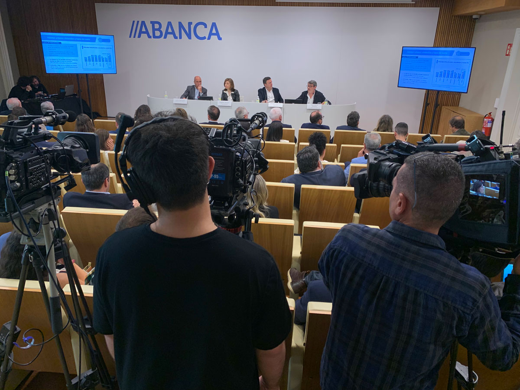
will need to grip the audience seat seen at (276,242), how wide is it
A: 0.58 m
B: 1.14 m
A
